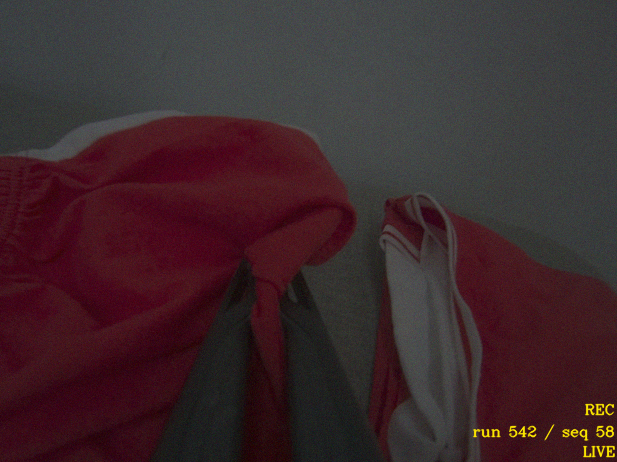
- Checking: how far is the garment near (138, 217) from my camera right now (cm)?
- about 14.4 centimeters
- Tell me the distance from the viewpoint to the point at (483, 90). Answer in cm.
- about 36.3 centimeters
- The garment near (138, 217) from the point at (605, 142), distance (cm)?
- about 48.8 centimeters
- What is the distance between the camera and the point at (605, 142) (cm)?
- about 38.0 centimeters
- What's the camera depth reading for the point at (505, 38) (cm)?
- about 33.1 centimeters
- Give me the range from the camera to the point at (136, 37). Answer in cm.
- about 35.9 centimeters
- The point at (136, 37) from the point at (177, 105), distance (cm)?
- about 8.3 centimeters
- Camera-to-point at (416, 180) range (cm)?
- about 44.0 centimeters
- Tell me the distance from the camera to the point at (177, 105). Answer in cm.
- about 40.4 centimeters
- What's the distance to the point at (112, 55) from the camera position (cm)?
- about 37.0 centimeters
